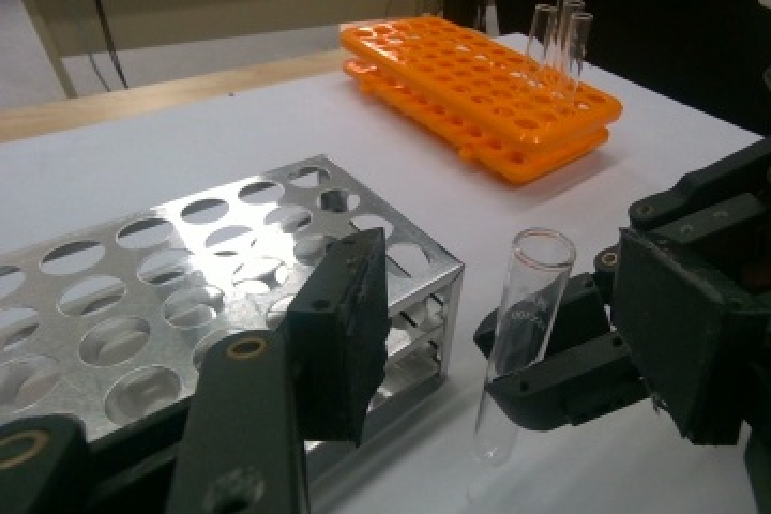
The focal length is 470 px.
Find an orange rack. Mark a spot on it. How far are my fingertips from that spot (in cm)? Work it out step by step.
Where the fingertips would meet: at (495, 265), depth ≈ 11.2 cm
Orange rack: at (448, 78), depth ≈ 37.8 cm
Forward = object depth - fingertip depth = 37.8 - 11.2 = 26.6 cm
Right of the fingertips ≈ -1.4 cm
Down from the fingertips ≈ -14.8 cm
Distance = √(forward² + right² + down²) = √(26.6² + (-1.4)² + (-14.8)²) = 30.5 cm
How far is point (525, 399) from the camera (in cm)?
12.6
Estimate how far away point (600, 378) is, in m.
0.12
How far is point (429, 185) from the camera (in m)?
0.35
